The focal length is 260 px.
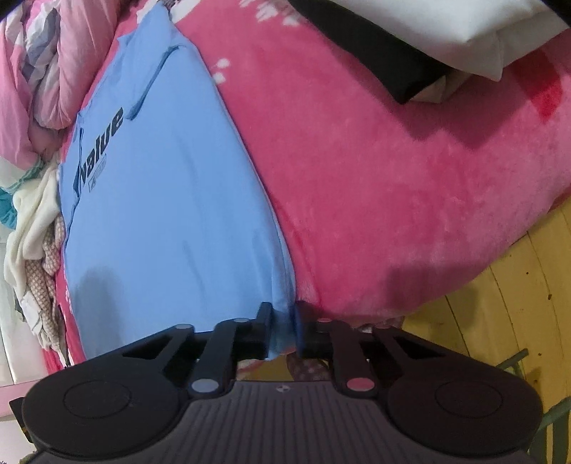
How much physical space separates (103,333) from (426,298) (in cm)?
41.3

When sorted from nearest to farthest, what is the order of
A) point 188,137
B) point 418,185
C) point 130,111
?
point 418,185
point 188,137
point 130,111

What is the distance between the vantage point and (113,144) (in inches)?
12.14

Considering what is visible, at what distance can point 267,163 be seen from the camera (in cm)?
17.7

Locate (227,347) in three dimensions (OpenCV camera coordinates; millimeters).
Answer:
(-17, 30, 76)

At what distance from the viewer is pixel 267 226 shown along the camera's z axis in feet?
0.55

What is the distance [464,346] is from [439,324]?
0.10 m

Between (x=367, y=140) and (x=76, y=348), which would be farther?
(x=76, y=348)

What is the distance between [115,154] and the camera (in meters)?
0.30

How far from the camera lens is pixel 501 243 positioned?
0.11 meters

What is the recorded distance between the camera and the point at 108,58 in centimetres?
36.9

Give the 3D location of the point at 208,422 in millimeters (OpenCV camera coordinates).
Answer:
(-15, 35, 44)

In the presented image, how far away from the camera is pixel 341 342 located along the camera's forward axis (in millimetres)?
80

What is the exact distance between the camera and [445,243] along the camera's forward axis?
0.404 feet

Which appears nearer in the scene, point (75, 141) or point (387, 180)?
point (387, 180)

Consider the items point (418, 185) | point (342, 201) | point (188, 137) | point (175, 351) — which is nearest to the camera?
point (175, 351)

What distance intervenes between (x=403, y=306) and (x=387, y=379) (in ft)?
0.28

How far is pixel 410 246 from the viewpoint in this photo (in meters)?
0.13

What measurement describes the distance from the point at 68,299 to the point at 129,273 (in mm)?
351

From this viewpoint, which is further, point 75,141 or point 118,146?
point 75,141

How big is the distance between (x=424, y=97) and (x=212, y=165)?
157 mm

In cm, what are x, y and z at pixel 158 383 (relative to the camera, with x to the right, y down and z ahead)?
(-3.0, 3.3, 5.4)

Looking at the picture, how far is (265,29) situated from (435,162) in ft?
0.60
